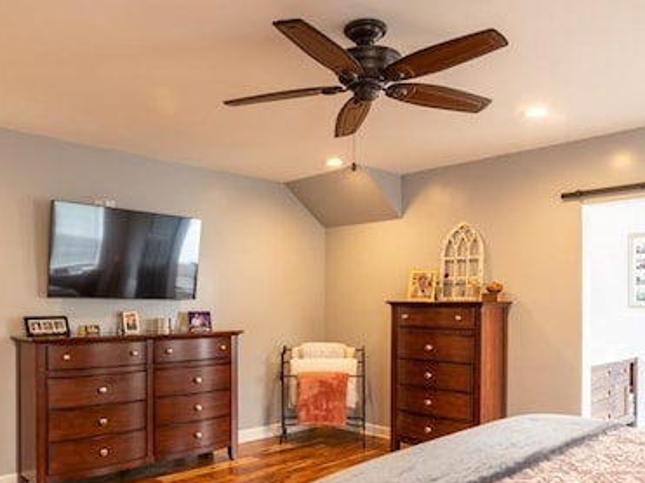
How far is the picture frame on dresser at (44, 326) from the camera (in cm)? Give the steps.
Endpoints: (24, 326), (69, 326)
True span ≈ 32.1 cm
Apparent span = 69 - 24 = 45 px
Focal length ≈ 550 px
Depth = focal length * true span / apparent span = 550 * 32.1 / 45 = 392.3 cm
